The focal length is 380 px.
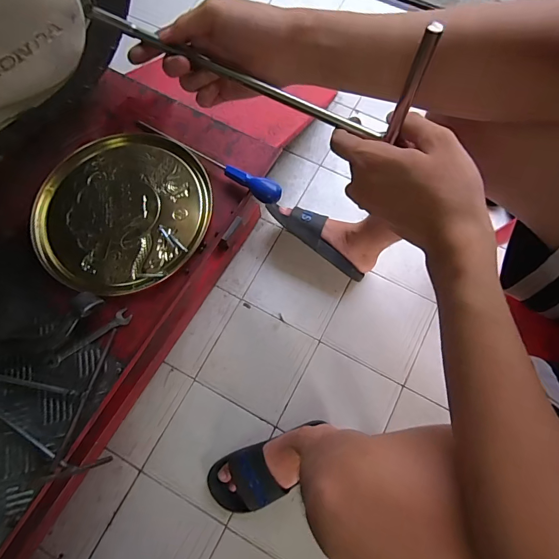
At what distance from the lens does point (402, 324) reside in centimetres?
83.9

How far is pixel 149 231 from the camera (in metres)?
0.557

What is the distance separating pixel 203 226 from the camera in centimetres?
55.5

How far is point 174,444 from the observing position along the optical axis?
776mm

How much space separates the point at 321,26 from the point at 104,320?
0.439 m

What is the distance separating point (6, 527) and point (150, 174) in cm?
49.1

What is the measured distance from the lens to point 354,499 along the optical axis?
26.6cm

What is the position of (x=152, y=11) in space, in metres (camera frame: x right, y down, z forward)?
(-0.380, -0.807, 1.114)

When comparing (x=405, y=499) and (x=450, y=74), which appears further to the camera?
(x=450, y=74)

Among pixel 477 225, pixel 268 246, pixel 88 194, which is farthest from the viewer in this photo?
pixel 268 246

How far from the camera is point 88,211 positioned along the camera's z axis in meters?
0.569

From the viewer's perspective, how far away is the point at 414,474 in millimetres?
265

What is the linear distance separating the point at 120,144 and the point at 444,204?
1.737 ft

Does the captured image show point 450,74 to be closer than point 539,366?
Yes

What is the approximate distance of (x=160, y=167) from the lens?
58.8cm

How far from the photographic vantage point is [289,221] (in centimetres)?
79.1

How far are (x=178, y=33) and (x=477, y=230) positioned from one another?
0.968ft

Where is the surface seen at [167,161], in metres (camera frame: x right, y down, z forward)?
(-0.177, -0.186, 0.590)

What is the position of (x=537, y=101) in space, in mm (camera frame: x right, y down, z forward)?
(214, -148, 305)

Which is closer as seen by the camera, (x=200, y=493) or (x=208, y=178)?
(x=208, y=178)

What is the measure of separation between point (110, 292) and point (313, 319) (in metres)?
0.447

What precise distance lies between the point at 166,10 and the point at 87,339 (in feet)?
3.597

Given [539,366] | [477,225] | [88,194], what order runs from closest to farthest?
1. [477,225]
2. [539,366]
3. [88,194]
